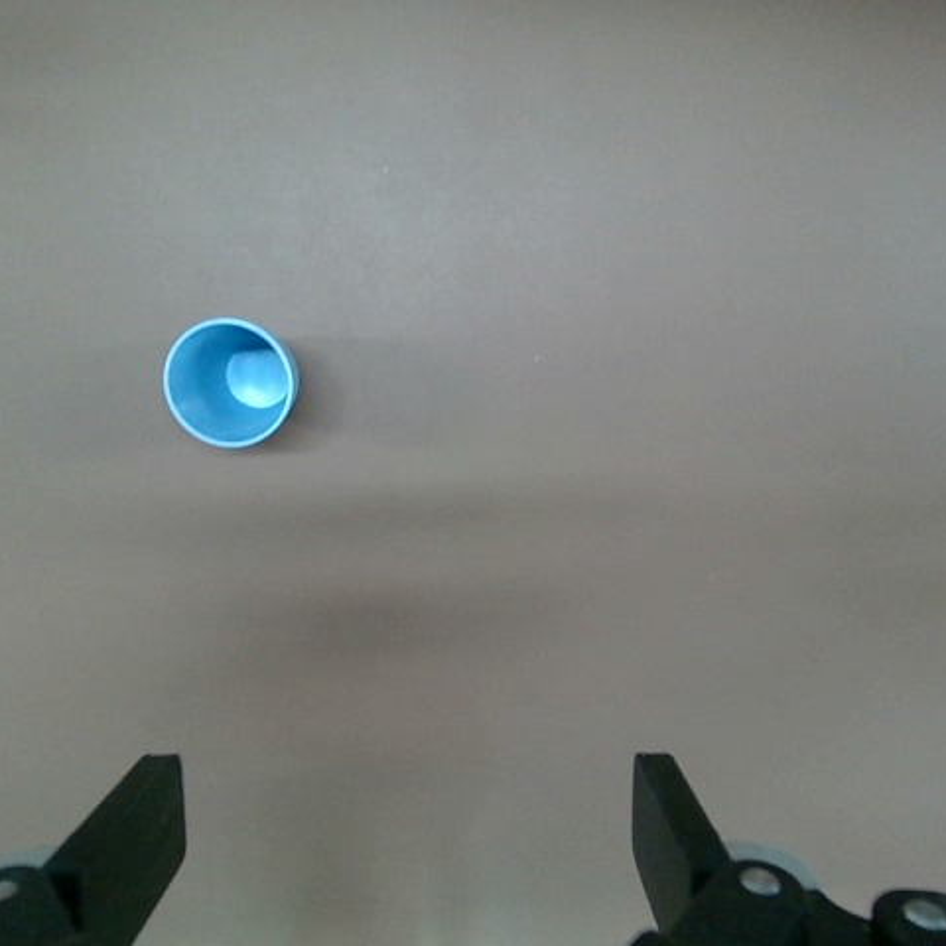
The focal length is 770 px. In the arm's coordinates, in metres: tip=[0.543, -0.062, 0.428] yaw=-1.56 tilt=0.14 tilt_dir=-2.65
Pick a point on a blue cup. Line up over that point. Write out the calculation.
Blue cup: pixel (231, 379)
Spot straight below the gripper: (407, 442)
Error right in the image ≈ -0.127 m
Error up in the image ≈ 0.052 m
Image right, in the arm's axes = (cos(yaw), sin(yaw)) = (cos(-1.56), sin(-1.56)) = (0.011, -1.000)
Image up, in the arm's axes = (-sin(yaw), cos(yaw)) = (1.000, 0.011)
Move = error right × image right + error up × image up = -0.127 × (0.011, -1.000) + 0.052 × (1.000, 0.011) = (0.051, 0.128) m
Target = tip + move = (0.543, -0.062) + (0.051, 0.128) = (0.594, 0.066) m
Distance to move = √(0.051² + 0.128²) = 0.138 m
Lined up before moving (within 0.02 m)? 0.138 ≥ 0.02, so no
